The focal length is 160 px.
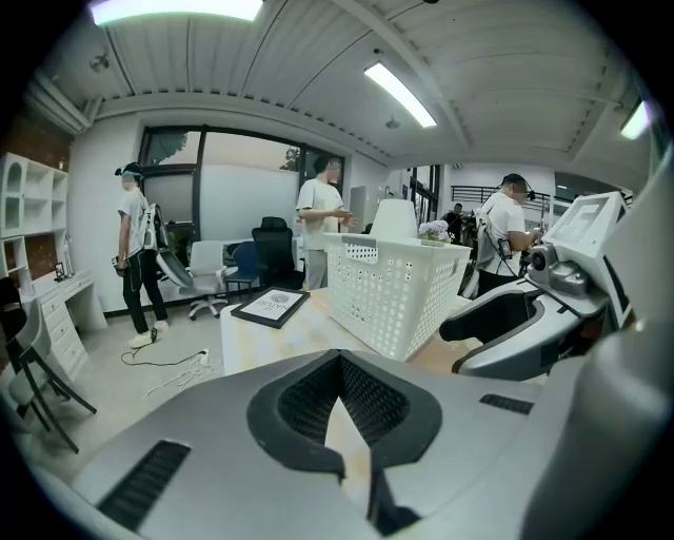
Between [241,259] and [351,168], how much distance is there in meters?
2.641

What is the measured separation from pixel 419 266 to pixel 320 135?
314.8cm

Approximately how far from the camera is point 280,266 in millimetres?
1958

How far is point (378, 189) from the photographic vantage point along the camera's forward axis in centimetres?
283.6

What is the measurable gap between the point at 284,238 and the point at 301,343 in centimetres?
180.1

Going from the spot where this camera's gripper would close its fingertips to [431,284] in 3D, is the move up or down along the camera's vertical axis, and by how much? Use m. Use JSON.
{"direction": "up", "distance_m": 0.038}

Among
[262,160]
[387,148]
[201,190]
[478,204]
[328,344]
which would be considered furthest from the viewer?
[478,204]

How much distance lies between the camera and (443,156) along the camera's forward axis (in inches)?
96.03

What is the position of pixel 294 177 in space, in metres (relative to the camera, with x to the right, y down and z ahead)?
(-0.756, -1.707, 2.549)

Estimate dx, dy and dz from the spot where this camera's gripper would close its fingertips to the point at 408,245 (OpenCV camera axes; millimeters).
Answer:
(84, -90, 85)

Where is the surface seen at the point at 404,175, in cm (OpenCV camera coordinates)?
(192.6, -276.6, 390.0)

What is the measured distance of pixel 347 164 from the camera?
2905mm

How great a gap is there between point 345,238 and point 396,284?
0.120 meters

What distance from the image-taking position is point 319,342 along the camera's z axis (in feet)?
1.045

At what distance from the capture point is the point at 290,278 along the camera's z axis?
5.793ft

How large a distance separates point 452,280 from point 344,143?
3.305 metres

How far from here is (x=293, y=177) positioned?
8.324 feet

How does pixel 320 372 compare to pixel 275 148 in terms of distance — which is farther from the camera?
pixel 275 148

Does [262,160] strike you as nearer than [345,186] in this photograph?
Yes

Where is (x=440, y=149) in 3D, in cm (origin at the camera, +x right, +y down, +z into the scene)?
(212.1, -253.5, 242.3)

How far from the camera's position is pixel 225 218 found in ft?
6.889

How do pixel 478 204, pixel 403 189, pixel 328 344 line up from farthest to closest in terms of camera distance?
pixel 478 204 > pixel 403 189 > pixel 328 344

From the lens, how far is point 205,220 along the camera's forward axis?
1.918m

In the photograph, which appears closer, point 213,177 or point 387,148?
point 213,177

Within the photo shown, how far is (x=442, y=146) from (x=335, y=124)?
83.05 inches

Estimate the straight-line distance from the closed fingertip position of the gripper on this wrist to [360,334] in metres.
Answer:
0.229

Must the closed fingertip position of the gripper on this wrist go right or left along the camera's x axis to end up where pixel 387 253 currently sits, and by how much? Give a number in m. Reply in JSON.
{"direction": "right", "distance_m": 0.067}
